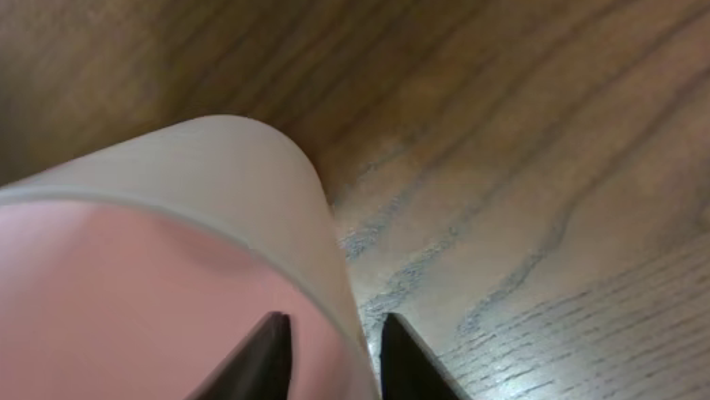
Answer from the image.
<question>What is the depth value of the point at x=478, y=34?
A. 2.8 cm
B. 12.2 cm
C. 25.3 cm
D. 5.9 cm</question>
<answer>B. 12.2 cm</answer>
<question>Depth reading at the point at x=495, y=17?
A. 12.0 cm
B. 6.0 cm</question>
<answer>A. 12.0 cm</answer>
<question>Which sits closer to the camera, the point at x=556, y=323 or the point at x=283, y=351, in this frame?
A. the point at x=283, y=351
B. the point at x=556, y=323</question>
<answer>A. the point at x=283, y=351</answer>
